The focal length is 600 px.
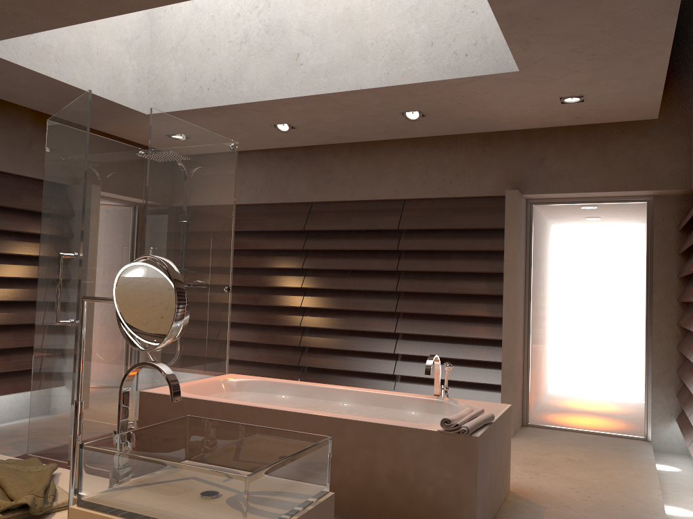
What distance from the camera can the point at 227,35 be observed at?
457 centimetres

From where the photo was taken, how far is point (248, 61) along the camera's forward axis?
447cm

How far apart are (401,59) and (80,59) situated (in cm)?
228

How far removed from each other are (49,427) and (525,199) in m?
4.04

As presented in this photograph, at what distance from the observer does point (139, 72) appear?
4782 millimetres

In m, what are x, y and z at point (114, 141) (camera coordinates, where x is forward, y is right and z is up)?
(4.51, -1.75, 0.89)

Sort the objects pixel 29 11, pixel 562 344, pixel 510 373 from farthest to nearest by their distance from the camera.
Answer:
pixel 562 344 → pixel 510 373 → pixel 29 11

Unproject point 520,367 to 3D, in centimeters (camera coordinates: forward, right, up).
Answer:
(510, 147, -92)

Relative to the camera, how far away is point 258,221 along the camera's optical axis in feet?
20.3

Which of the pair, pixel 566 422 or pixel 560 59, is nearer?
pixel 560 59

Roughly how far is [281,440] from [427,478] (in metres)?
1.61

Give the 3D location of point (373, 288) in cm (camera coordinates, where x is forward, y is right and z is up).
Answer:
(556, 25, -27)

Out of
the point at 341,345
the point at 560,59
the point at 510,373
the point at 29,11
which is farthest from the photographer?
the point at 341,345

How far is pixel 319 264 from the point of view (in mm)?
5826

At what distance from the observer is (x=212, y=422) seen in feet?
4.87

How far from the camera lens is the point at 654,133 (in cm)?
472

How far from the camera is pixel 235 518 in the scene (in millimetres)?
1052

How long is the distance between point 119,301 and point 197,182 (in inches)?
117

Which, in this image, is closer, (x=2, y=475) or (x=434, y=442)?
(x=2, y=475)

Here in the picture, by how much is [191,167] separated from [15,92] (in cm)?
160

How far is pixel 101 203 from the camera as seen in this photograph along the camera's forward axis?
4406 millimetres

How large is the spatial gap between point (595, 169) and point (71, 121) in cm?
389
